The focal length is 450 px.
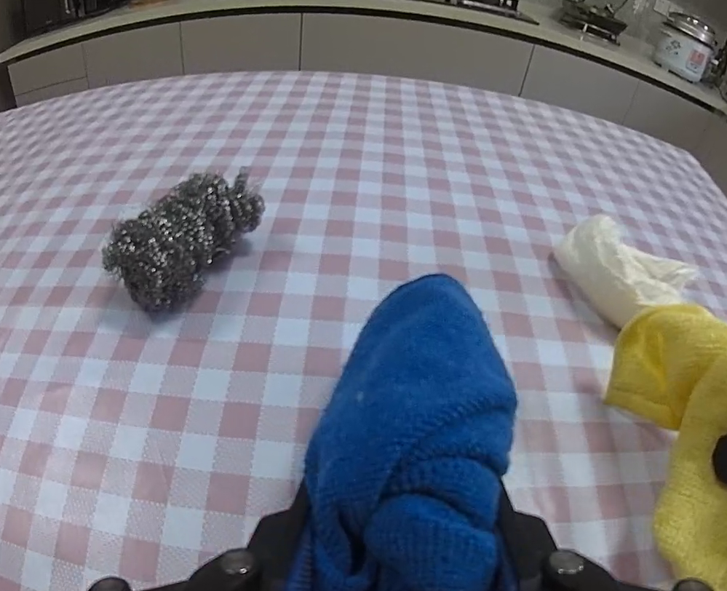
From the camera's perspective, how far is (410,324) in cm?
12.1

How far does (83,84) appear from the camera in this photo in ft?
4.59

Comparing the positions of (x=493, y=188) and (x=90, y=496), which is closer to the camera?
(x=90, y=496)

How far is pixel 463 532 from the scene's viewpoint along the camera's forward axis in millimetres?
72

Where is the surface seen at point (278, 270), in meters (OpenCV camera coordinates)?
(-0.041, -0.013, 0.212)

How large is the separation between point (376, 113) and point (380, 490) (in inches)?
13.26

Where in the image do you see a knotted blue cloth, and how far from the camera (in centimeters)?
(413, 452), 8.3 centimeters

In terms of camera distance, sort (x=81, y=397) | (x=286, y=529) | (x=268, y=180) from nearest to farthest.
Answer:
(x=286, y=529) → (x=81, y=397) → (x=268, y=180)

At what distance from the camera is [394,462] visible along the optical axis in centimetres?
8.1

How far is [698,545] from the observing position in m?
0.10

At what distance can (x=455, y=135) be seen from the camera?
1.112 feet

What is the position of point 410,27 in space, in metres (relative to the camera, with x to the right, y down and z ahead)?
(0.133, -0.899, 1.277)

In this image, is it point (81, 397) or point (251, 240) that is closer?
point (81, 397)

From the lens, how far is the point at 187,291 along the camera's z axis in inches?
7.40

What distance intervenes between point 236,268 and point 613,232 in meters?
0.19

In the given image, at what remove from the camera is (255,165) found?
0.28 meters

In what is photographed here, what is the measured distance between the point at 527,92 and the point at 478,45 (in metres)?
0.26
